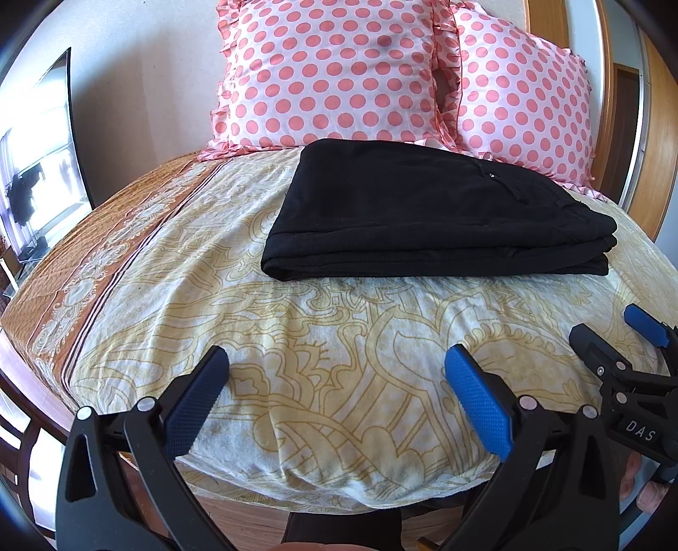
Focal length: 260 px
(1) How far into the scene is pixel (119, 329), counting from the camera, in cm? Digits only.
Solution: 11.7
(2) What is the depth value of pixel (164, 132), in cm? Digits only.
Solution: 51.3
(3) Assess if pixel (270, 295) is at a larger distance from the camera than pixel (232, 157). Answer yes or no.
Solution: no
